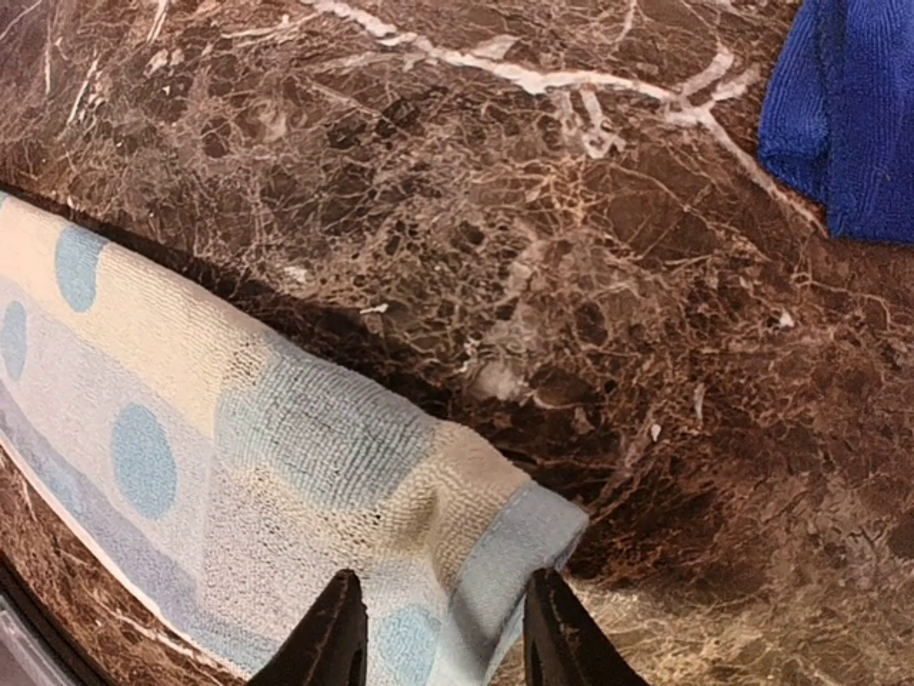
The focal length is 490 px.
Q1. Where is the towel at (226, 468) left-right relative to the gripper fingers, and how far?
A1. left 6.8 cm

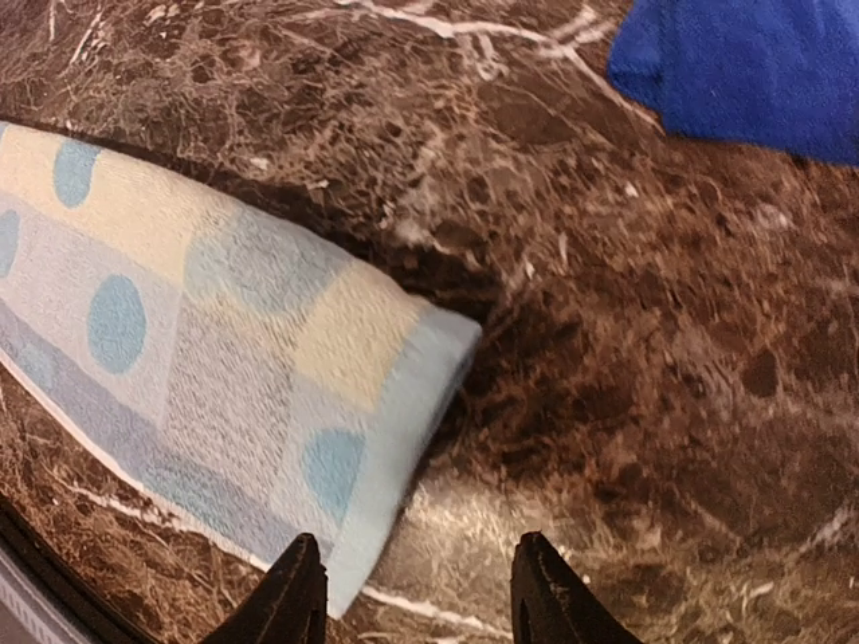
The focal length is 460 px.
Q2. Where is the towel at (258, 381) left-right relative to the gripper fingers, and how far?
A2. left 5.3 cm

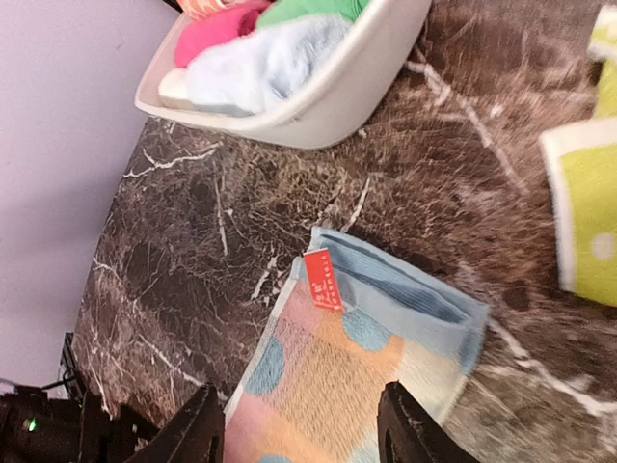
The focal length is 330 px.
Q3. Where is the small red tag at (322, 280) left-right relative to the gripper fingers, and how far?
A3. right 1.2 cm

